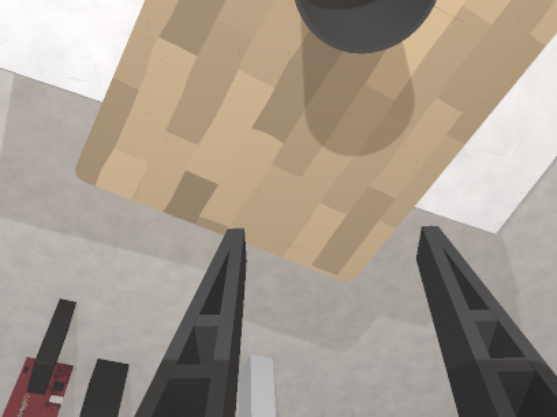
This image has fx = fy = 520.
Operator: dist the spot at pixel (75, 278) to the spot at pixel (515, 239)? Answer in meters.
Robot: approximately 1.424 meters
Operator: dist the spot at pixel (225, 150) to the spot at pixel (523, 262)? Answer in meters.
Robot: approximately 1.573 meters
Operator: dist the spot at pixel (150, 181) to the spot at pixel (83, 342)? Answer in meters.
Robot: approximately 1.540 meters
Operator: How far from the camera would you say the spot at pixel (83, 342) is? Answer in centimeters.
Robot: approximately 185.0 centimeters
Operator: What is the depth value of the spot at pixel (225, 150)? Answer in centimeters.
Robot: approximately 48.2 centimeters
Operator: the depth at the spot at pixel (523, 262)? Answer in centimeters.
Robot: approximately 175.9 centimeters
